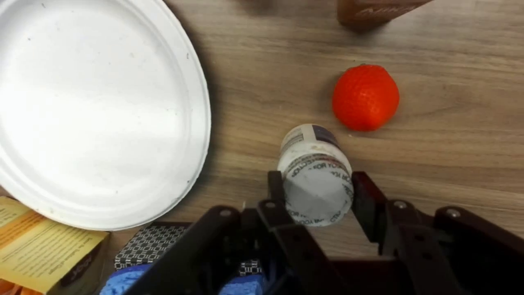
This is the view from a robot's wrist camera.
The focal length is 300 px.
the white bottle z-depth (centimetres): 16
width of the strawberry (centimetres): 4
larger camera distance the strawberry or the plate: plate
